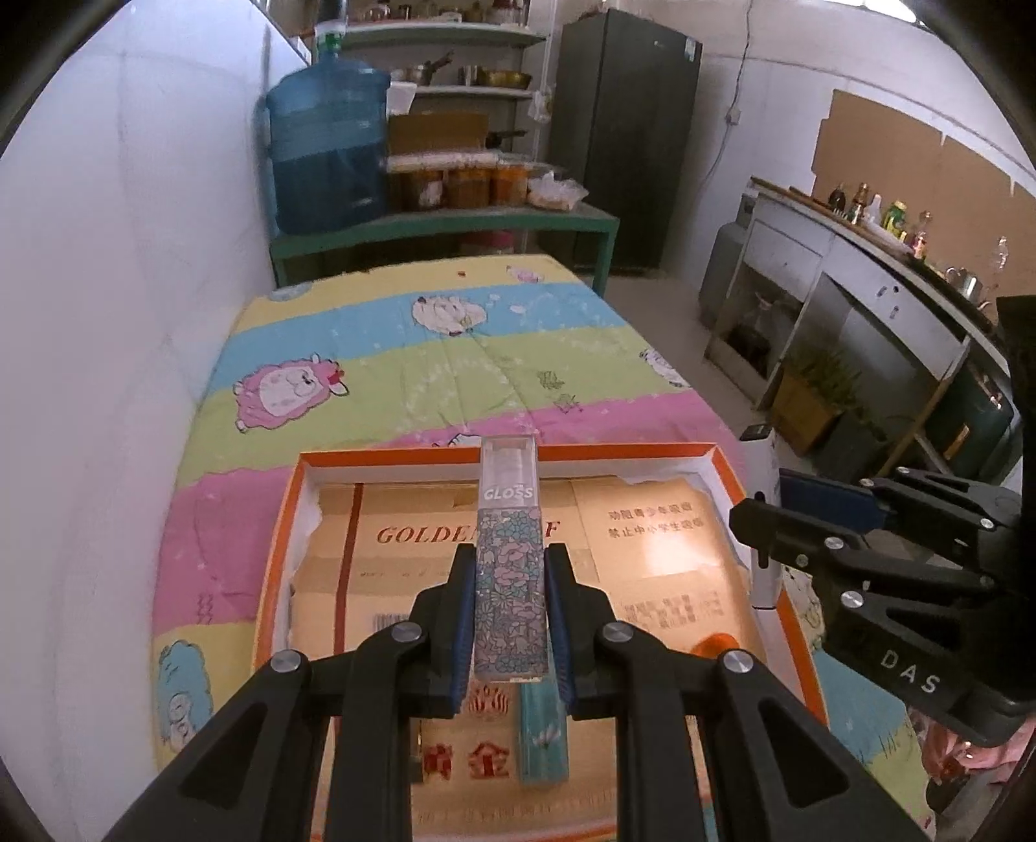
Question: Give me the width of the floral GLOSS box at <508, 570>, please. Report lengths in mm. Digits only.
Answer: 19

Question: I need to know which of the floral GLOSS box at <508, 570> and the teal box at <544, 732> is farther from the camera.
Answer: teal box

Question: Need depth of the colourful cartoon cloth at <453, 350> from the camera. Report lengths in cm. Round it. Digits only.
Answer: 38

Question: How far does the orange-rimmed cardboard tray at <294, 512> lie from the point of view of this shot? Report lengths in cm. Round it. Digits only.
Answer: 22

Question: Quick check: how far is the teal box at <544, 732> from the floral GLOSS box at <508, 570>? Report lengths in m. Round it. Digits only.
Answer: 0.11

